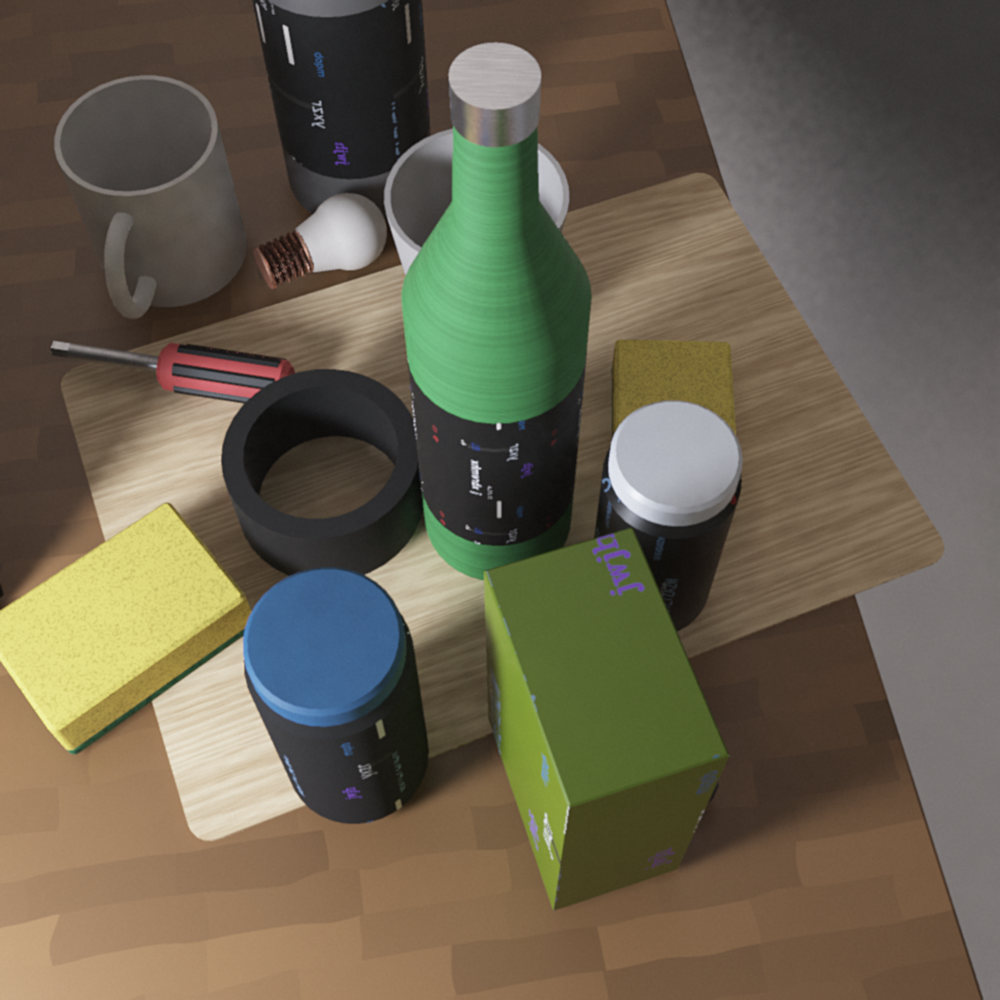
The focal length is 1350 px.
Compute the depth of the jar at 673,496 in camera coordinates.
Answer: Approximately 55.7cm.
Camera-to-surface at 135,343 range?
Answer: That's 75.7cm.
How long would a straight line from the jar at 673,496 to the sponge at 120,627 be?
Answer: Roughly 26.8cm in a straight line.
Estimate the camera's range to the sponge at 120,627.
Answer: Looks like 63.2cm.
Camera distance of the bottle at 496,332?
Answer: 50.9cm from the camera.
